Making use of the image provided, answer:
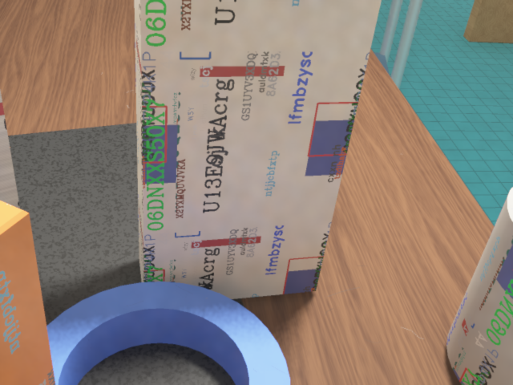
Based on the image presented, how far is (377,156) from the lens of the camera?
44.9cm

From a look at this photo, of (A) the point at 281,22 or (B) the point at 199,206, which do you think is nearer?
(A) the point at 281,22

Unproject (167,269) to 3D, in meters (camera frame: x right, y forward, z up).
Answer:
(-0.043, 0.295, -0.037)

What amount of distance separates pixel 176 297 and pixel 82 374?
52mm

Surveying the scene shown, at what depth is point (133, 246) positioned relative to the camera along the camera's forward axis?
1.126ft

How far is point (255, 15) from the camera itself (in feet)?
0.74

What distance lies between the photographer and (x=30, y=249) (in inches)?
4.79

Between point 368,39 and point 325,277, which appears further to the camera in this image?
point 325,277

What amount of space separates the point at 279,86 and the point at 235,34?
3.0cm

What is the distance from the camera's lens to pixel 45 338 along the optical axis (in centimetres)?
13.8

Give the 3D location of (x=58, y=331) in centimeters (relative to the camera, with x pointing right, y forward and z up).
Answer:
(-8.5, 26.1, -5.9)

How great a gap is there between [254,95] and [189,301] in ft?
0.33

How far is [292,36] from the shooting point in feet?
0.77

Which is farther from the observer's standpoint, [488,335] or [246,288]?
[246,288]

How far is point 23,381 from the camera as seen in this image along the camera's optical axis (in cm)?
13.6

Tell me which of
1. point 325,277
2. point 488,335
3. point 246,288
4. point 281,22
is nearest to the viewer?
point 281,22

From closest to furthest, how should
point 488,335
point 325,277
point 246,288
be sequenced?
point 488,335, point 246,288, point 325,277

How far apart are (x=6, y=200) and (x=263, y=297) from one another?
13.8 cm

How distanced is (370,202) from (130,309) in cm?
18.9

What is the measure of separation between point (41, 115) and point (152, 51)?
0.25 meters

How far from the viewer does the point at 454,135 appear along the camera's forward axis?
5.622 feet

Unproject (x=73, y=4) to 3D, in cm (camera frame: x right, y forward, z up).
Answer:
(-18.6, 62.2, 19.1)

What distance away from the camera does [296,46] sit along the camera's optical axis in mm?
238
